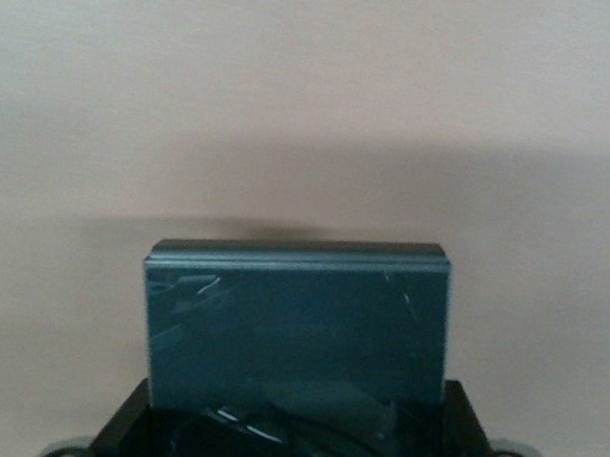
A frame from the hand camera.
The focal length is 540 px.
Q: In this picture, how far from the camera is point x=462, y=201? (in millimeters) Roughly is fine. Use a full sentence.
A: Judging by eye, point x=462, y=201 is 193 millimetres from the camera.
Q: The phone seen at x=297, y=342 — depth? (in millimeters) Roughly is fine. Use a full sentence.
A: The depth of the phone seen at x=297, y=342 is 134 millimetres.
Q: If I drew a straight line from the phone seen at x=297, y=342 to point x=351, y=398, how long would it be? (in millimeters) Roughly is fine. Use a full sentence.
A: The segment joining the phone seen at x=297, y=342 and point x=351, y=398 has a length of 20 millimetres.
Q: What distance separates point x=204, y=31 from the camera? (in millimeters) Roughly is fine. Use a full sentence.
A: From the viewpoint of this photo, point x=204, y=31 is 175 millimetres away.
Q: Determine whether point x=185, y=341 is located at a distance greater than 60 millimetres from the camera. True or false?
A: true
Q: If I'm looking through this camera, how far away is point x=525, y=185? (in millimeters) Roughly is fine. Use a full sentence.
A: Point x=525, y=185 has a depth from the camera of 193 millimetres.
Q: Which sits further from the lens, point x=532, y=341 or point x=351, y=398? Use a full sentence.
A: Of point x=351, y=398 and point x=532, y=341, the more remote from the camera is point x=532, y=341.
